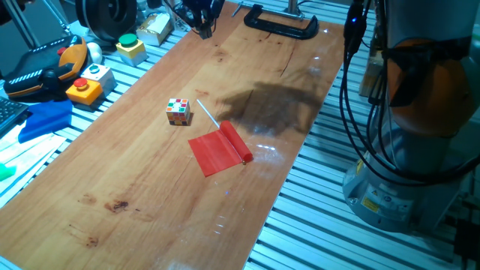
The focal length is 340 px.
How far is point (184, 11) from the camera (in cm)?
79.2
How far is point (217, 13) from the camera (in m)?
0.833
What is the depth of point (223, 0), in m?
0.821
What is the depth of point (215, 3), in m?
0.833
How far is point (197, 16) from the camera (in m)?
0.809
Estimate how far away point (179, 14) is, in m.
0.788
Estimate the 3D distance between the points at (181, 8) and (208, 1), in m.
0.064
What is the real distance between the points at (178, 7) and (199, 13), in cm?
4.8
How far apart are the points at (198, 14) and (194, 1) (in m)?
0.032
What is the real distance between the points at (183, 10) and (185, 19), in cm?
2.0
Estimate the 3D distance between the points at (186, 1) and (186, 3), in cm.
0.3
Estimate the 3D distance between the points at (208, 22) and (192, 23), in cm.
4.5
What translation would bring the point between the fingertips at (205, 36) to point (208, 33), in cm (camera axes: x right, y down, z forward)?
0.6, -0.6, -0.5
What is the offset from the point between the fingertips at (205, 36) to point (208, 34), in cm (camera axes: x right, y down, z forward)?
0.8, -0.4, -0.7
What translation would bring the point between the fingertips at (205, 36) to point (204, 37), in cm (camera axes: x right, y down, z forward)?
-0.2, 0.7, -1.3
